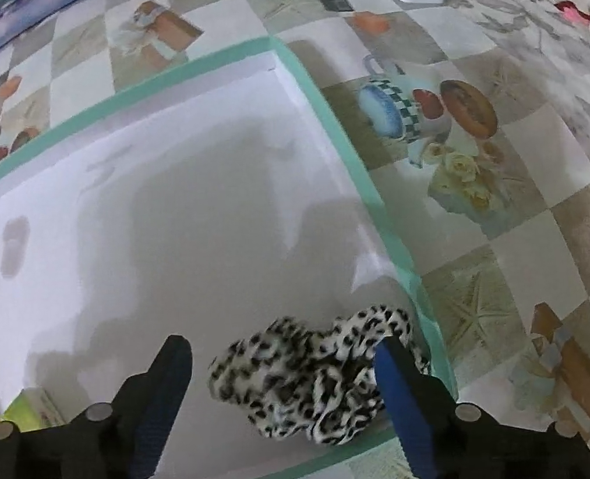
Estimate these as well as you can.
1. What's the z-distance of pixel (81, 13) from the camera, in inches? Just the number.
11
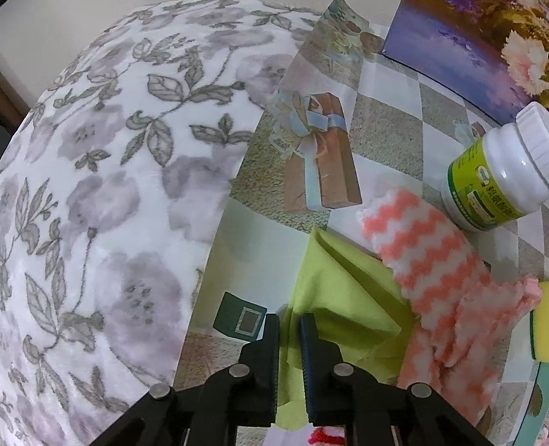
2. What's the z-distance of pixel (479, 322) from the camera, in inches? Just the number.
4
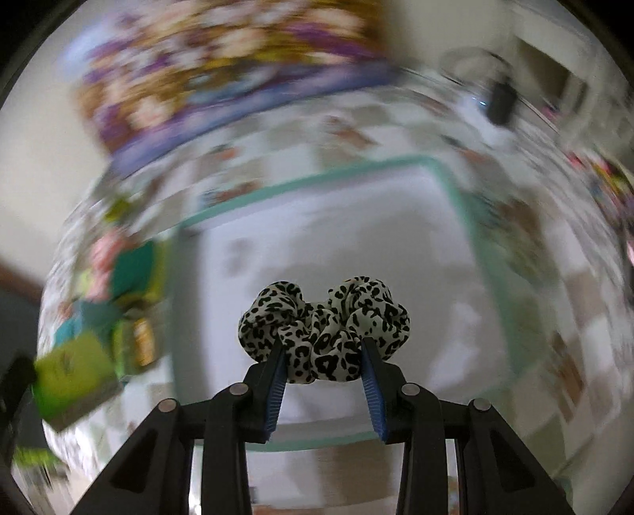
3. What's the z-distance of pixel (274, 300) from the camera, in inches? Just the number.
5
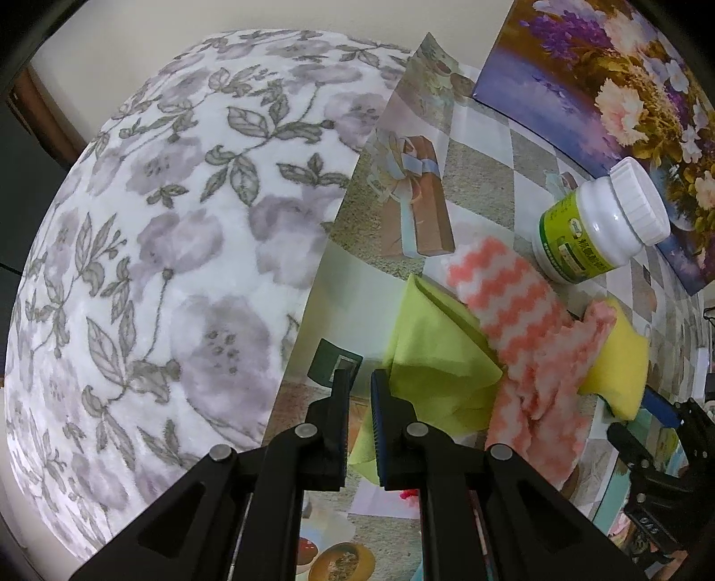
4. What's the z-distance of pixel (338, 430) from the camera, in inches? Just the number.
3
